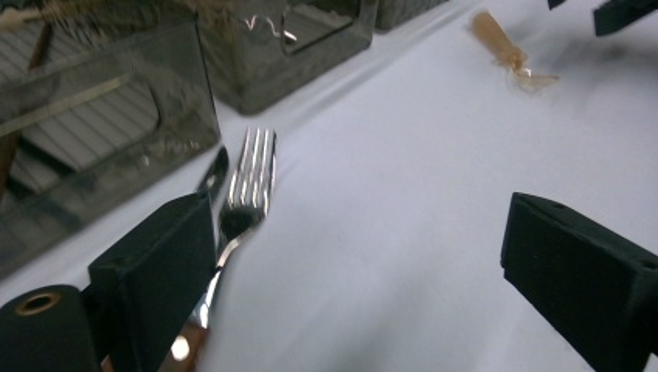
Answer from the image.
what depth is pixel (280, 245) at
16.5 cm
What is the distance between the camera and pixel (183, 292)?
7.7 cm
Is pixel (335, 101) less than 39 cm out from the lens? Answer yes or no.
yes
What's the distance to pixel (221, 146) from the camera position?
20.6 cm
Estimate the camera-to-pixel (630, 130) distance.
24.6 cm
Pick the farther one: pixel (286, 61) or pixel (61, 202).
pixel (286, 61)
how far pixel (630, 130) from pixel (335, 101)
21.8 cm
